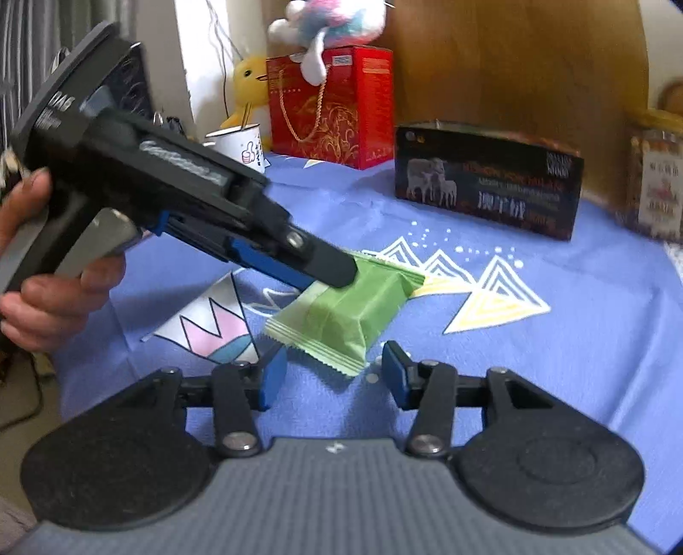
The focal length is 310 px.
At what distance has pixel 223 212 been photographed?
10.4 centimetres

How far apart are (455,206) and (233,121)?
1.591 feet

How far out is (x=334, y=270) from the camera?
149 millimetres

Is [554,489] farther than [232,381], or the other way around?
[232,381]

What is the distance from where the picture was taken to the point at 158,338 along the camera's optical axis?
195 mm

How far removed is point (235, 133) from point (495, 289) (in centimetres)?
41.1

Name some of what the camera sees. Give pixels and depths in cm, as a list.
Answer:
- dark snack box (486, 183): 28.0 cm

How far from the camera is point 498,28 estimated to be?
1.040ft

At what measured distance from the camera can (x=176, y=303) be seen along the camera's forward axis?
0.754 ft

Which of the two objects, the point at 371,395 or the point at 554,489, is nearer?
the point at 554,489

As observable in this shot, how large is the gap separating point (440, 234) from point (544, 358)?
0.15 meters

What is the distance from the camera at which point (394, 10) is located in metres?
0.40

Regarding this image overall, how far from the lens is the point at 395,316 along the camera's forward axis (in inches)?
7.60

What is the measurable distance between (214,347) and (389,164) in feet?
1.34

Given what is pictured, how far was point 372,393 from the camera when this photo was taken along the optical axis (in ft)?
0.49

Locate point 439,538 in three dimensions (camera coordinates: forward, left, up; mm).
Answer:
(33, -16, -39)

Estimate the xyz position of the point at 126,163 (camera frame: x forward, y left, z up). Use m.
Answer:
(0.085, 0.068, 0.036)

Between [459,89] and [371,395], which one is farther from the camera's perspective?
[459,89]
